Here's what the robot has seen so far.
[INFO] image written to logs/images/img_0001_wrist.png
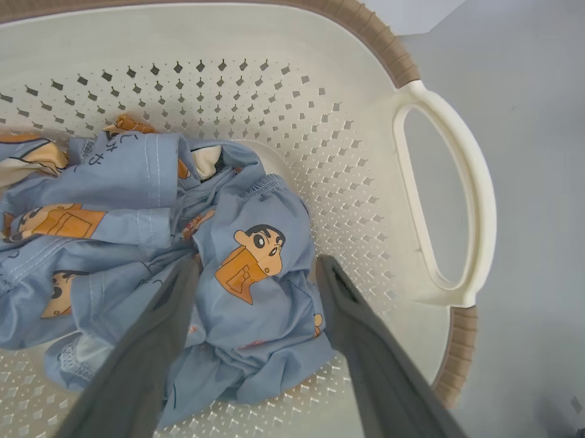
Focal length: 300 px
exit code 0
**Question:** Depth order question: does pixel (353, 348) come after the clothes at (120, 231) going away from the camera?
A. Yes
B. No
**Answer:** B.

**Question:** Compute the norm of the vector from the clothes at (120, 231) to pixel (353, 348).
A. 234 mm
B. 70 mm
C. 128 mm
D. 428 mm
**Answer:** C.

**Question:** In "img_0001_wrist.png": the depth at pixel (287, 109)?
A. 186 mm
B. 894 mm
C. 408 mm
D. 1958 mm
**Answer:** A.

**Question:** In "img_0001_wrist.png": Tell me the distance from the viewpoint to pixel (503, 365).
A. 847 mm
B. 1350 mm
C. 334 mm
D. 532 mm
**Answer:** C.

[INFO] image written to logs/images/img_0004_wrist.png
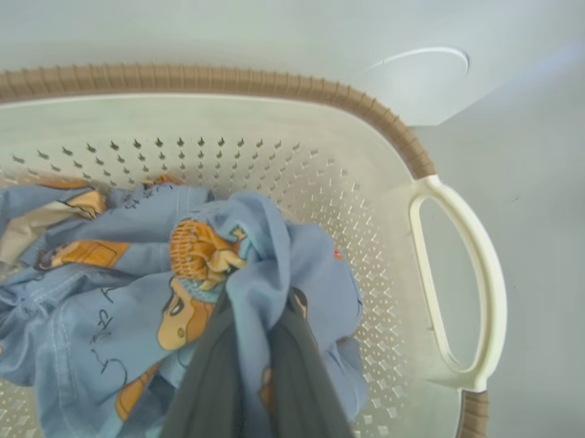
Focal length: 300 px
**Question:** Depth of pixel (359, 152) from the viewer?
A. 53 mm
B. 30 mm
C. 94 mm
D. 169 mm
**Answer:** D.

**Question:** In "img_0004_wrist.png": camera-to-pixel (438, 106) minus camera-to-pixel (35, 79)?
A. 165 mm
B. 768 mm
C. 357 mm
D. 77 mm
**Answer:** A.

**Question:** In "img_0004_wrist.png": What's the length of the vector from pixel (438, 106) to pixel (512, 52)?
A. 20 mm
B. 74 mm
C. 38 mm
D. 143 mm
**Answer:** B.

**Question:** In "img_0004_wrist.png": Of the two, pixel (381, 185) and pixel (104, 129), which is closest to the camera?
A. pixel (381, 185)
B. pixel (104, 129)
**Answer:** B.

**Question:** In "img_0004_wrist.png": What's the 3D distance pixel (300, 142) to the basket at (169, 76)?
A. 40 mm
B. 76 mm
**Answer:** B.

